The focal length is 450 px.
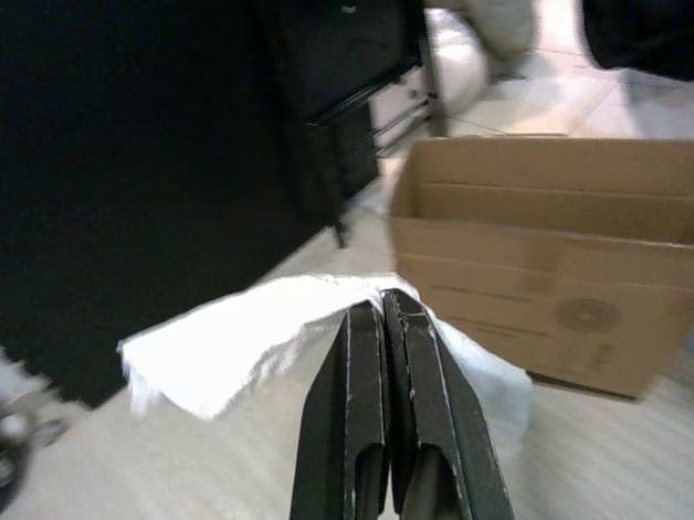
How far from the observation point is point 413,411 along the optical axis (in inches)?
2.74

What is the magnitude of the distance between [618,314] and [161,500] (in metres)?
0.85

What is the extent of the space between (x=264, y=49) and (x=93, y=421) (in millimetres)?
875

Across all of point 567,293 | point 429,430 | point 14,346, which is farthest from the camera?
point 14,346

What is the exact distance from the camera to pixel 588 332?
654 millimetres

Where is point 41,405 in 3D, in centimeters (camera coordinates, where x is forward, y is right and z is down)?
(103.9, -69.9, 33.4)

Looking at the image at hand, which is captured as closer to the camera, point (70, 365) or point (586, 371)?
point (586, 371)

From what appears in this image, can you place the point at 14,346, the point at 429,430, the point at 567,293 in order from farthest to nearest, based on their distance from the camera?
1. the point at 14,346
2. the point at 567,293
3. the point at 429,430

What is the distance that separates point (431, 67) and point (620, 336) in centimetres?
76.6

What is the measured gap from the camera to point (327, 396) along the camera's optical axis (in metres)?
0.07

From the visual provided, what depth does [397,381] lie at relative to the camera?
7.7cm

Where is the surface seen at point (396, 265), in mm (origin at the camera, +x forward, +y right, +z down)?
(708, 77, 8)

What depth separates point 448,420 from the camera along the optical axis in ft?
0.23

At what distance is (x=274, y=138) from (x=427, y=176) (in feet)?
1.17

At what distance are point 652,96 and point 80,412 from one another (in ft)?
4.48

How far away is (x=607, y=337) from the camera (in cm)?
64.9

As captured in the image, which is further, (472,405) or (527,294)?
(527,294)

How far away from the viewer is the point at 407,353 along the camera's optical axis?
0.263 feet

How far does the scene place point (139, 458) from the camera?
3.035ft

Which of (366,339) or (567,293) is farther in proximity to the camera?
(567,293)

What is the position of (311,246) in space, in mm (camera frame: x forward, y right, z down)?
(1217, -96, -37)

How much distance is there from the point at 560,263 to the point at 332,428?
571 mm

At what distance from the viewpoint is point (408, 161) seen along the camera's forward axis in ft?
2.52
